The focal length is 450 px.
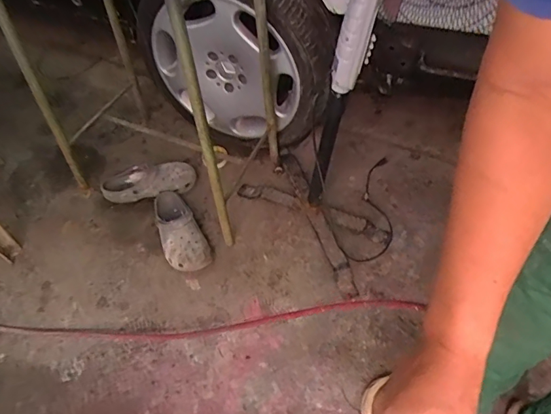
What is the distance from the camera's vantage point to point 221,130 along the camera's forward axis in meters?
1.498

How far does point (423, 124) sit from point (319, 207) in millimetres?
613

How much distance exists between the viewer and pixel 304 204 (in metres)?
1.386

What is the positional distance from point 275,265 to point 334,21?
2.313 ft

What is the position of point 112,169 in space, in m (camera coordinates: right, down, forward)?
(-0.523, -0.119, 1.448)

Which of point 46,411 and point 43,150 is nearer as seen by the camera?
point 46,411

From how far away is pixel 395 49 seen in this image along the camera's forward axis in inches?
47.87

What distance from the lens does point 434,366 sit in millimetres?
384

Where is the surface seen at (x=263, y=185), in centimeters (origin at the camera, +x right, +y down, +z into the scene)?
(-3.8, -6.7, 141.8)

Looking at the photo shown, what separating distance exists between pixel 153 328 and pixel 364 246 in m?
0.623

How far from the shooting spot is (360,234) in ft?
4.330

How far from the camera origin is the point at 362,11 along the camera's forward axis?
872mm

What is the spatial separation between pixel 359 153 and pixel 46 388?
1135mm

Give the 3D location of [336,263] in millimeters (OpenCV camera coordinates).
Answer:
(167, 157, 1249)

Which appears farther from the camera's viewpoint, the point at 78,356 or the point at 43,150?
the point at 43,150

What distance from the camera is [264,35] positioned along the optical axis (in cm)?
115.5

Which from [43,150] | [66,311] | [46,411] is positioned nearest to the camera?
[46,411]

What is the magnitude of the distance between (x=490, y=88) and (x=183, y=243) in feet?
3.262

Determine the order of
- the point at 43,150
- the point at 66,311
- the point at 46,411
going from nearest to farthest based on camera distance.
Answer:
the point at 46,411, the point at 66,311, the point at 43,150

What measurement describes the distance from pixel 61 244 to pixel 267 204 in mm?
604

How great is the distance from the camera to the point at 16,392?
1.095 metres

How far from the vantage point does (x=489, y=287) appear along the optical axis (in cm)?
37.9

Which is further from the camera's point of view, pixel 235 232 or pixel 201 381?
pixel 235 232
